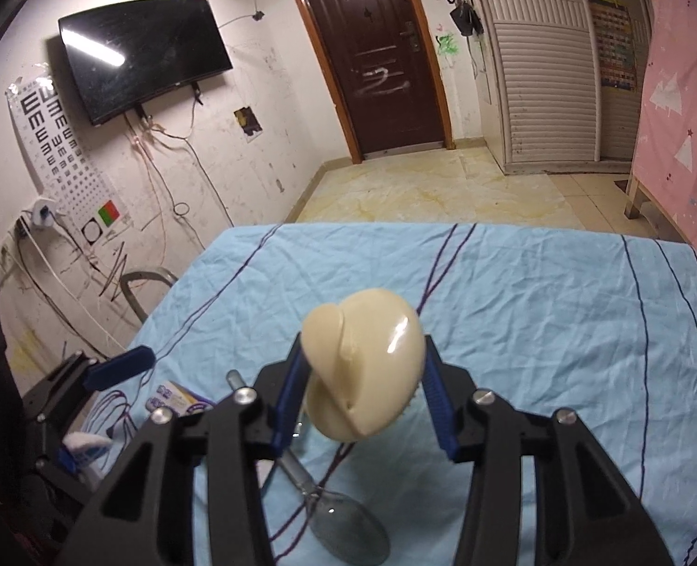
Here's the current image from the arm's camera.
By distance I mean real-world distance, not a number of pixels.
The vector from the spot at pixel (274, 70) to the spot at pixel (237, 285) has a length of 2.228 metres.
The vector from the spot at pixel (471, 196) to the spot at pixel (569, 237) has a length of 1.573 metres.
The vector from the spot at pixel (348, 158) to the spot at pixel (485, 283) has a length of 2.513 metres.
Relative to the spot at pixel (215, 409), the spot at pixel (485, 283) is further back by 0.117 metres.
The distance between the camera and the spot at pixel (274, 70) comes out to 1.728 metres.
From the camera's viewpoint, the closer of the spot at pixel (471, 196) and the spot at pixel (569, 237) is the spot at pixel (569, 237).
Seen from the camera, the spot at pixel (237, 285) lies at a depth of 0.283 metres.
